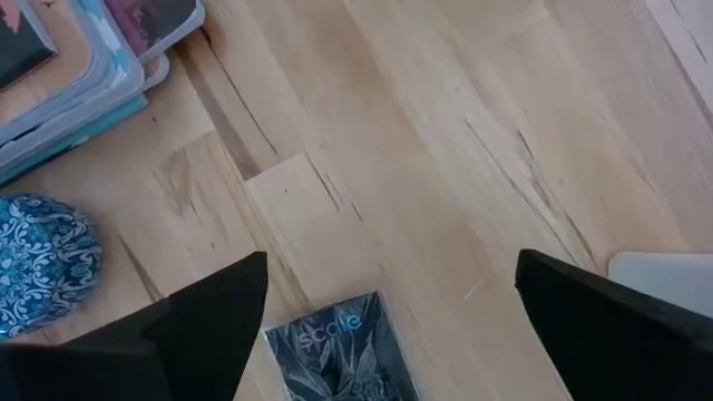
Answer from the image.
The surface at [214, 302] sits 0.074 m from the camera.
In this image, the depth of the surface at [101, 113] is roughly 0.170 m.
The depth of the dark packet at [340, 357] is 0.171 m.
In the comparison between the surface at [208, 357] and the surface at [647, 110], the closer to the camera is the surface at [208, 357].
